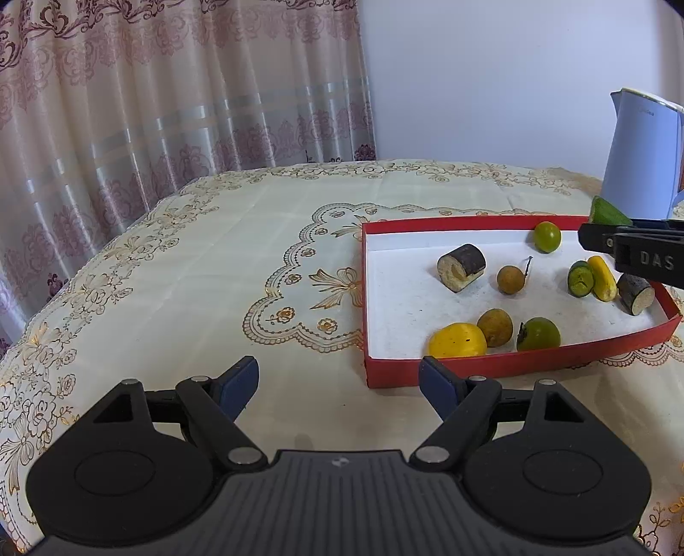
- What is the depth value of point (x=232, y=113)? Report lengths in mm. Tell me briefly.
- Point (x=232, y=113) is at a depth of 871 millimetres.
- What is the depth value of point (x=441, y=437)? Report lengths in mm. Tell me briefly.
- Point (x=441, y=437) is at a depth of 66 millimetres.
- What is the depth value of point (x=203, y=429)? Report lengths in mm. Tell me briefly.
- Point (x=203, y=429) is at a depth of 67 millimetres.
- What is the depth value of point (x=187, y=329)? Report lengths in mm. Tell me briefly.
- Point (x=187, y=329) is at a depth of 292 millimetres.
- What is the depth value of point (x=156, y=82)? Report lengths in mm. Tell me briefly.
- Point (x=156, y=82) is at a depth of 645 millimetres.
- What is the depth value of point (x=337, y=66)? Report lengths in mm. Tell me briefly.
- Point (x=337, y=66) is at a depth of 1073 millimetres.
